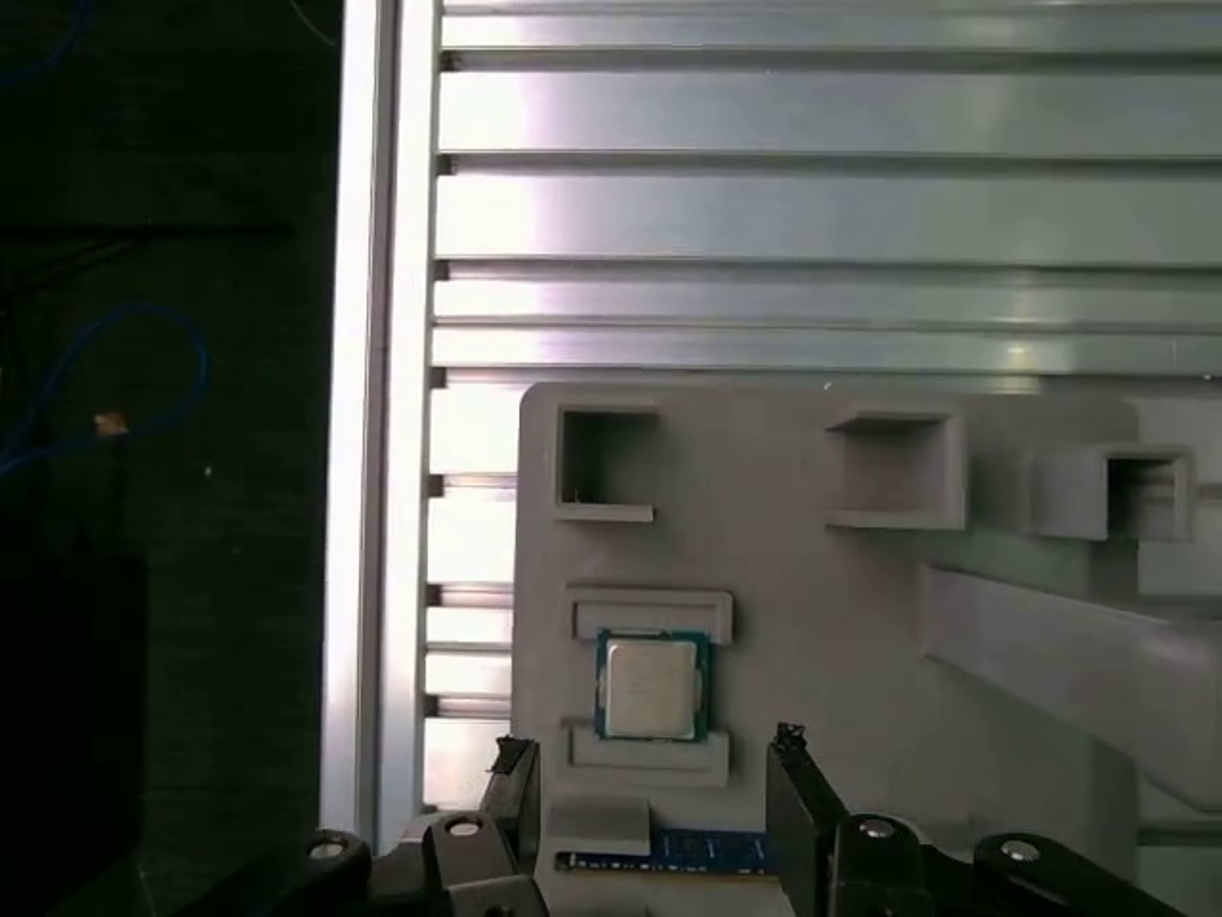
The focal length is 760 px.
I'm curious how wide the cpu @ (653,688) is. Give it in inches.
1.5 inches

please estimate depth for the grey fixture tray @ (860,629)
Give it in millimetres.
264 millimetres

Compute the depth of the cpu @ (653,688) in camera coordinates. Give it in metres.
0.251 metres

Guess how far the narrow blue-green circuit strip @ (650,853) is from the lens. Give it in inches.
9.7 inches

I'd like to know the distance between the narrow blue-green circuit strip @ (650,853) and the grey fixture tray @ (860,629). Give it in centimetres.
10.3 centimetres

